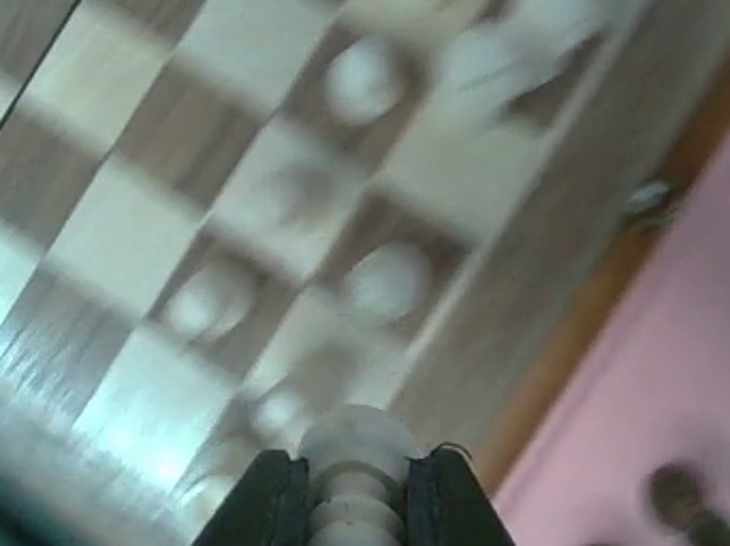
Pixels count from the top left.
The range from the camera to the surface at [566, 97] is 20.2cm.
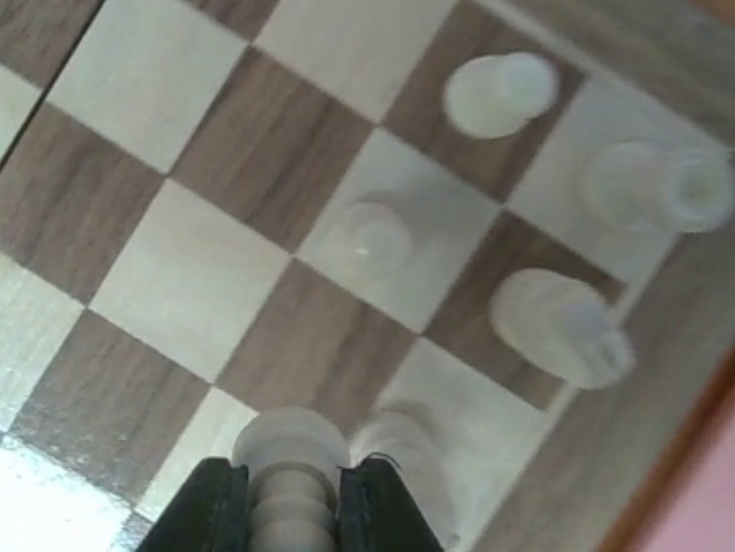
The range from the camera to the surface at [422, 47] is 15.5cm.
